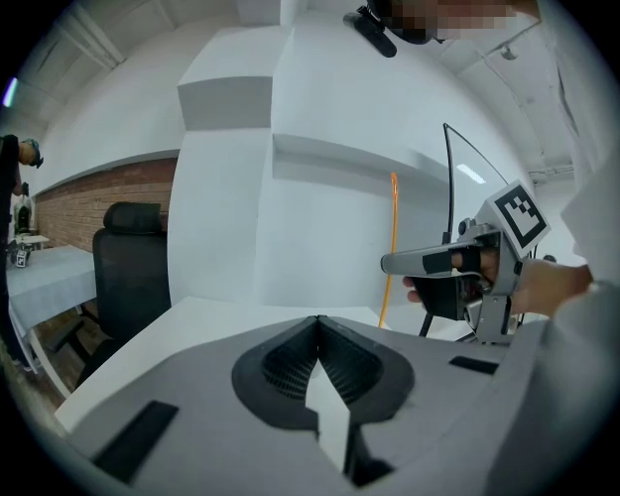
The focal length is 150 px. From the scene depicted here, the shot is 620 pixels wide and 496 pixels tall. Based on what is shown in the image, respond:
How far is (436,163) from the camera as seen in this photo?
639 millimetres

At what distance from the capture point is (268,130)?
1.615 feet

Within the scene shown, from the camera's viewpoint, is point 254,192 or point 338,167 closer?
point 254,192

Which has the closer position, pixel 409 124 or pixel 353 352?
pixel 353 352

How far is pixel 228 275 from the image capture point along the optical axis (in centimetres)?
53.3

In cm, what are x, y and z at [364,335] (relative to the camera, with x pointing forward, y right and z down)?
(7.3, 3.0, 4.8)

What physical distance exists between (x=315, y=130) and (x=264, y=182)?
31.8 cm

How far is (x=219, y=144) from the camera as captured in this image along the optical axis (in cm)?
47.5

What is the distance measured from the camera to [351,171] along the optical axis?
736 mm

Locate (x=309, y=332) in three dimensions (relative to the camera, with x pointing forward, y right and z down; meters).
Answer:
(0.094, -0.001, 0.058)

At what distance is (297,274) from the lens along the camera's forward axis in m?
0.76

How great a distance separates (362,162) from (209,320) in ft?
3.12

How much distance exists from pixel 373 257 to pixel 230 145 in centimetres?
88.0

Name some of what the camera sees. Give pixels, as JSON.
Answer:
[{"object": "black chair", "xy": [134, 266]}]

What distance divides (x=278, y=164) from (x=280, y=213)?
256mm

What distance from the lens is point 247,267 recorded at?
538mm

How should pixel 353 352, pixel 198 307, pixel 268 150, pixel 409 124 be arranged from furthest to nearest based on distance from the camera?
pixel 409 124, pixel 268 150, pixel 198 307, pixel 353 352

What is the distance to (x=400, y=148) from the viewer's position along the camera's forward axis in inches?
23.49
